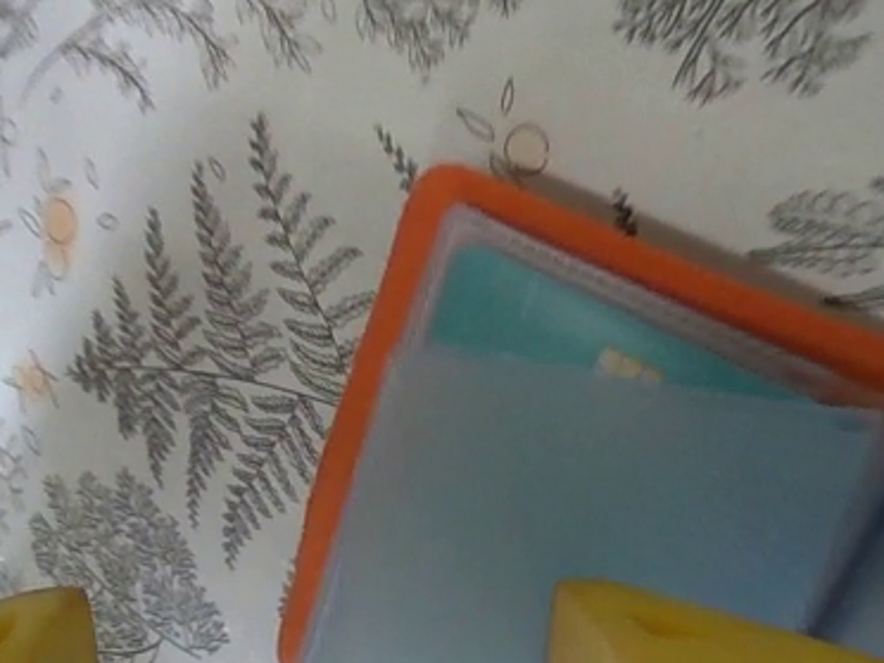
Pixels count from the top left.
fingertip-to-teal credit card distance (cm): 6.1
